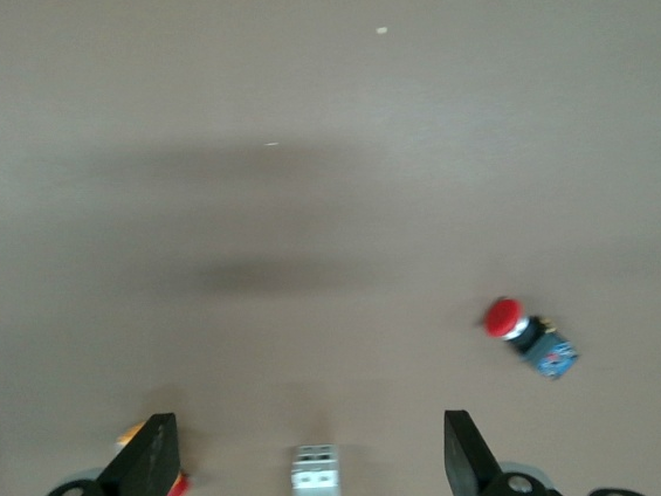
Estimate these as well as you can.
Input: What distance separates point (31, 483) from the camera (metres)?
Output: 0.459 m
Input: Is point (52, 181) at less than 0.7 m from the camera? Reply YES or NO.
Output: YES
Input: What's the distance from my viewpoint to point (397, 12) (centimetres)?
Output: 35.9 cm
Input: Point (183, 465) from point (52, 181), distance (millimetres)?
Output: 296 mm
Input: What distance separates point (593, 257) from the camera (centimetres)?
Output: 39.7 cm
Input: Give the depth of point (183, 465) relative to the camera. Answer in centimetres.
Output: 45.1 cm
